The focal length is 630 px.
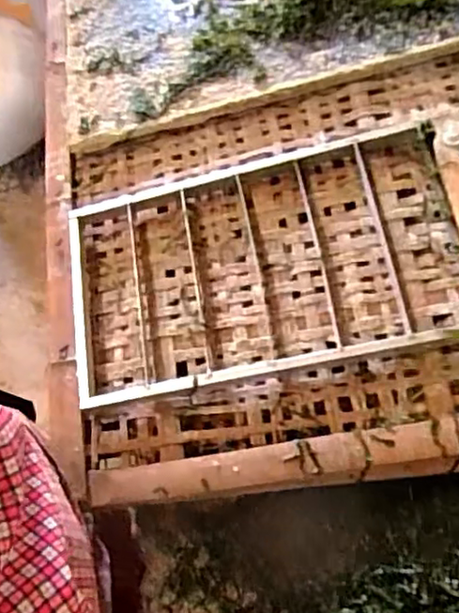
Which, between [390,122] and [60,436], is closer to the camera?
[60,436]

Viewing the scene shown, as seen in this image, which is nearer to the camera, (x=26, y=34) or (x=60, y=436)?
(x=60, y=436)

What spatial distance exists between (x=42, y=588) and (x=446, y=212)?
531 mm

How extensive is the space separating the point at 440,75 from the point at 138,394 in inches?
19.42

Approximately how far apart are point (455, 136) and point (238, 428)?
1.171 ft

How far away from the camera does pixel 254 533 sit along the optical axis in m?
0.613

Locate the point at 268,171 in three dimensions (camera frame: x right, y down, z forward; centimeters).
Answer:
(4.1, -14.8, 73.6)

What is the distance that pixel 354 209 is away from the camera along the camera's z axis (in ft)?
2.310

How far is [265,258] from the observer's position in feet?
2.286

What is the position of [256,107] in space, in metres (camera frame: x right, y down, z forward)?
(0.029, -0.234, 0.794)

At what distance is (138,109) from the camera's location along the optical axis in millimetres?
817

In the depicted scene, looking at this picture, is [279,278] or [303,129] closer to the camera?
[279,278]

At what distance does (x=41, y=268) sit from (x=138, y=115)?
940 millimetres

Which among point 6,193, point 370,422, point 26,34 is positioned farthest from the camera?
point 6,193

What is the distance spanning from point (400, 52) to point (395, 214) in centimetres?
21.0

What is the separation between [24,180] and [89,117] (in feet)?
3.725

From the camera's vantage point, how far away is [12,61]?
63.03 inches

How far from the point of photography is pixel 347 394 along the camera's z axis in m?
0.615

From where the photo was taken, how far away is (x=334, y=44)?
801mm

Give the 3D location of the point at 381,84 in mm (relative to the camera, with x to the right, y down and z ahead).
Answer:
(168, -247, 775)

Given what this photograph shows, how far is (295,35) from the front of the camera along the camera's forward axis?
82.2 cm

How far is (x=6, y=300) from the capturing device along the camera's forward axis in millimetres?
1671

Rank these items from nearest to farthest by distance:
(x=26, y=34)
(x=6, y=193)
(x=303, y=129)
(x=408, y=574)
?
(x=408, y=574) → (x=303, y=129) → (x=26, y=34) → (x=6, y=193)
